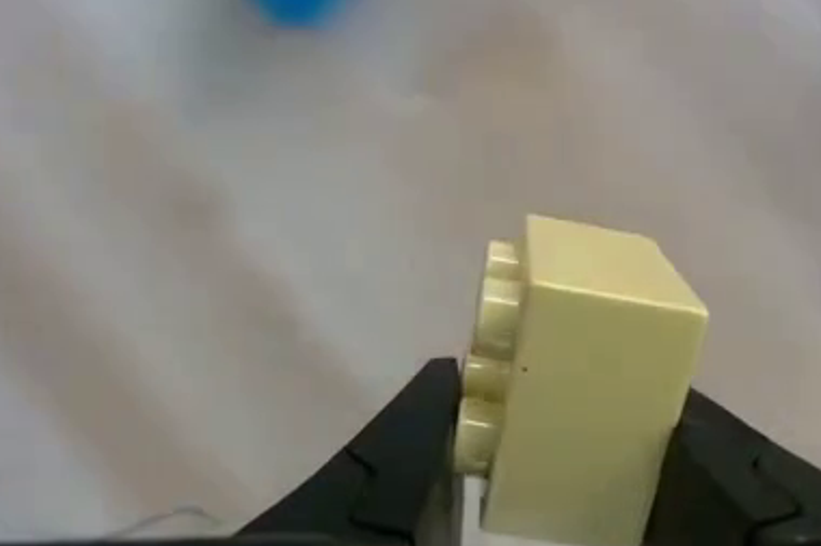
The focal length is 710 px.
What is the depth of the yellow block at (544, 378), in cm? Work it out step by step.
Physical size ≈ 2.5 cm
Edge pixels: (465, 362), (681, 407)
Apparent size = √((681 - 465)² + (407 - 362)²) = 221 px
Distance = focal length · physical size / apparent size = 710 · 2.5 / 221 = 8.0 cm
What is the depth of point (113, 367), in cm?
18.1
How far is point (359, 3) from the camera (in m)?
0.169
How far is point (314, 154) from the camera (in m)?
0.172
